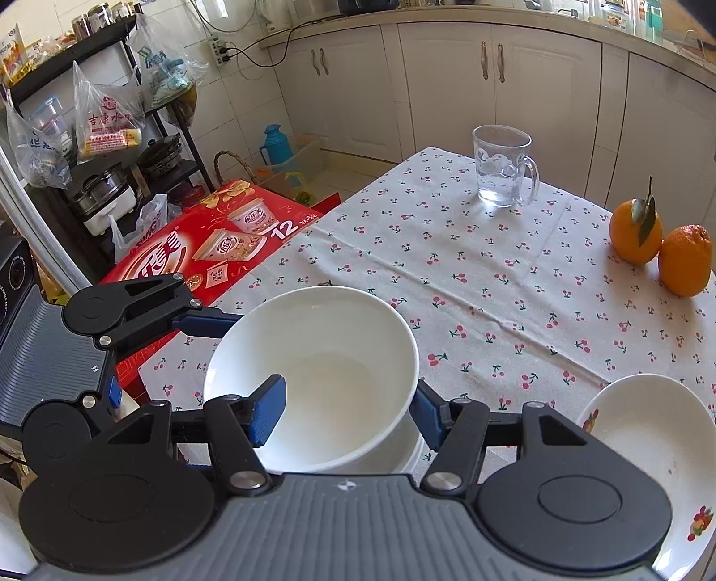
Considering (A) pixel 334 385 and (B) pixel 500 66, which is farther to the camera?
(B) pixel 500 66

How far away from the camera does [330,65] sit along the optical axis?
4.116ft

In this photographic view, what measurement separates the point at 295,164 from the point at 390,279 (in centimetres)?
142.3

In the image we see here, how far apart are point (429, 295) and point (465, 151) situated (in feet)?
3.581

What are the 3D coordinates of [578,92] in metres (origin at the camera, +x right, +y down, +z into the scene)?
(0.709, -0.660, 0.672)

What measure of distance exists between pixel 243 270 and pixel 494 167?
0.375 metres

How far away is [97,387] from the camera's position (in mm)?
129

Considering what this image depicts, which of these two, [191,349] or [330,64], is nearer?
[191,349]

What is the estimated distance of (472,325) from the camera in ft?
0.999

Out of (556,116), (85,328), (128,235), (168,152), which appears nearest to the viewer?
(85,328)

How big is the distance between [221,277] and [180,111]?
1023 mm

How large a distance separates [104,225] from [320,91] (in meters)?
1.186

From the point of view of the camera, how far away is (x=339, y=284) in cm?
37.0

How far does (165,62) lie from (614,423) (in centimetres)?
140.4

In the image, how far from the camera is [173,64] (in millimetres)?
808

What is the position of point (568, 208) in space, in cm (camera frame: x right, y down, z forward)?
(31.6, -14.1, 38.6)

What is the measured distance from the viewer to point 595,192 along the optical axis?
2.825ft

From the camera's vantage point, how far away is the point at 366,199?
473 mm

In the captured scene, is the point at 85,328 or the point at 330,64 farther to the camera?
the point at 330,64

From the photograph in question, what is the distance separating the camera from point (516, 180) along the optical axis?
0.375 metres

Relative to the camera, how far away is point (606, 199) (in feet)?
2.771

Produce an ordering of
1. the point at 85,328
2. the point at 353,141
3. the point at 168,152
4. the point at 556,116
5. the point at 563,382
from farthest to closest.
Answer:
1. the point at 353,141
2. the point at 168,152
3. the point at 556,116
4. the point at 563,382
5. the point at 85,328

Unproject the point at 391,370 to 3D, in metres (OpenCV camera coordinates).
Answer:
(0.021, 0.030, 0.156)
